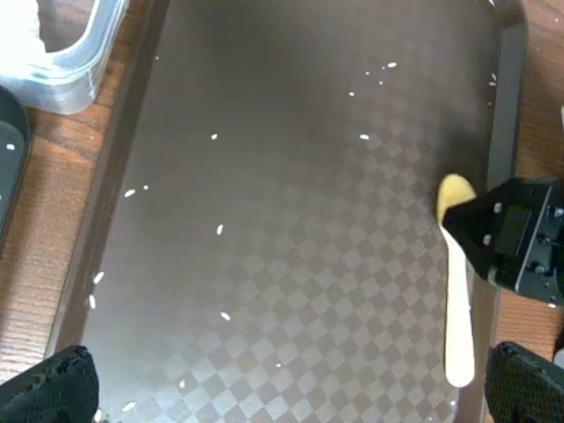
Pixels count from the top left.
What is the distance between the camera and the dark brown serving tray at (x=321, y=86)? Around 32.1 cm.
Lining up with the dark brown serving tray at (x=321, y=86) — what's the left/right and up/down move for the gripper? Right by 2.5 cm and up by 1.3 cm.
